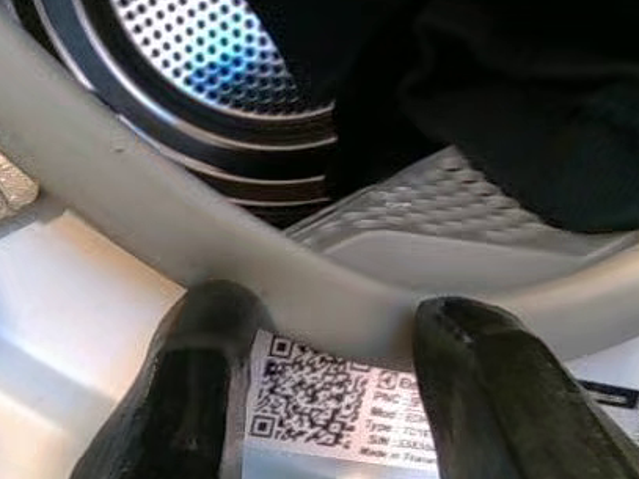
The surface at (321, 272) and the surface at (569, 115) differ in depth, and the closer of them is the surface at (321, 272).
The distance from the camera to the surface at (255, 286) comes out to 100 millimeters.
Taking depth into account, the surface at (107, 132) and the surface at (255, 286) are 32 millimeters apart.
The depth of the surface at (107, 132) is 91 millimeters.
